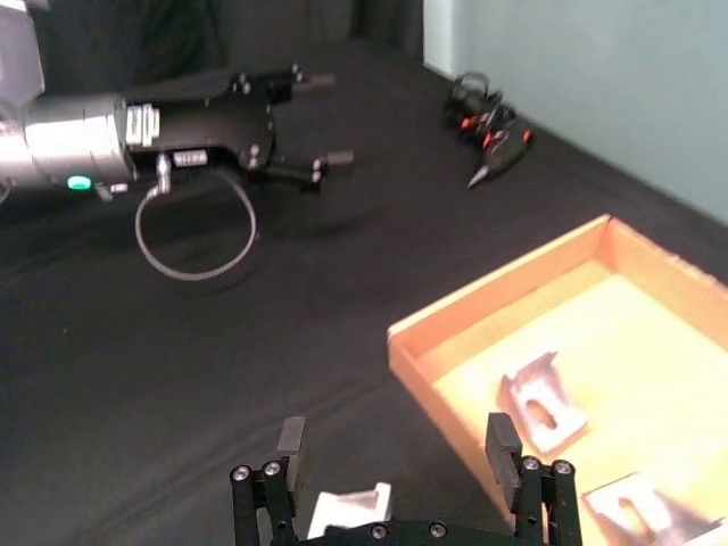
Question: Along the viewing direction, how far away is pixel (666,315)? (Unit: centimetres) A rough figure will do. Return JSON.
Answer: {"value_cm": 32}

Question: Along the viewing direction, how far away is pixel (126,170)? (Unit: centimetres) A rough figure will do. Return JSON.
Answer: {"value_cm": 29}

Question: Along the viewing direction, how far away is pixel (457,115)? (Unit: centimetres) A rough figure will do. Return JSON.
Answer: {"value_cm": 50}

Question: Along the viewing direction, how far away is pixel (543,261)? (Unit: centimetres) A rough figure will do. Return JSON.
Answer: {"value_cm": 32}

